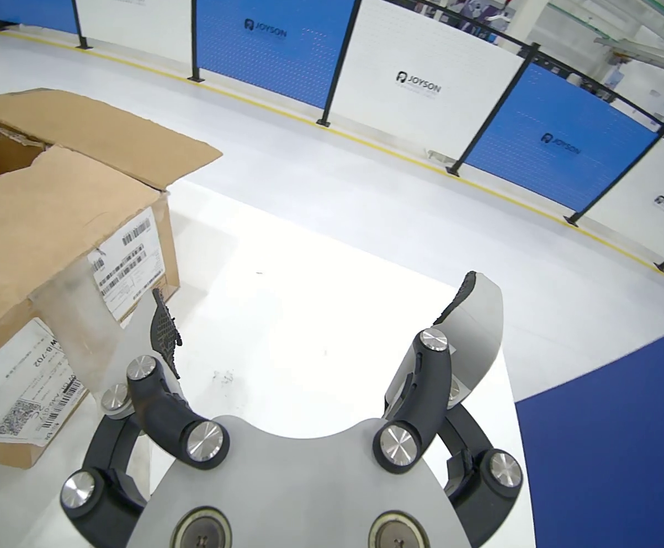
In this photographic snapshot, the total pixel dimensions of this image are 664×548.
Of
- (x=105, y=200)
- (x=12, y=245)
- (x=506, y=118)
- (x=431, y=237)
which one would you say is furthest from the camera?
(x=506, y=118)

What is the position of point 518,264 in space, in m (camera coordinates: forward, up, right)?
(2.054, 0.063, 1.378)

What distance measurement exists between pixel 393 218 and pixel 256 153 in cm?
110.6

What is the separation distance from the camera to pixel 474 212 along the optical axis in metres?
2.379

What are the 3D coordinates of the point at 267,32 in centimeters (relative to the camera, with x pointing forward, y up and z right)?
(219.2, 216.3, -58.3)

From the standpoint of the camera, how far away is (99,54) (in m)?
2.299

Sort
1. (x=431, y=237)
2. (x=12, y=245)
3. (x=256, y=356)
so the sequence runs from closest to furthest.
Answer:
(x=12, y=245)
(x=256, y=356)
(x=431, y=237)

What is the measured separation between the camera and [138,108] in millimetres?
1830

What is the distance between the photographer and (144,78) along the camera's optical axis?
2.183 m

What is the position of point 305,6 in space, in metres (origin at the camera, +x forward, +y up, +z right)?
(2.049, 2.244, -0.223)

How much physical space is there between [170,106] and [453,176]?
2.718 m

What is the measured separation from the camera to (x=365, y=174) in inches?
86.25

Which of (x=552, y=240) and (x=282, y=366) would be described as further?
(x=552, y=240)

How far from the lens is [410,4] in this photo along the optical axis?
2007 mm

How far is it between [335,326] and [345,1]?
9.240ft

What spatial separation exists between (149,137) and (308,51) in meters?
2.710

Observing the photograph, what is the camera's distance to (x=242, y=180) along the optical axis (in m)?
1.630

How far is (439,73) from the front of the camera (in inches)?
90.06

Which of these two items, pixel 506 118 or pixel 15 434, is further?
pixel 506 118

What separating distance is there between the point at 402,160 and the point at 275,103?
56.01 inches

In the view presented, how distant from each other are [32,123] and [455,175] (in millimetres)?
3170

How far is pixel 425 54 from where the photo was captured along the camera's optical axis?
220.6 centimetres
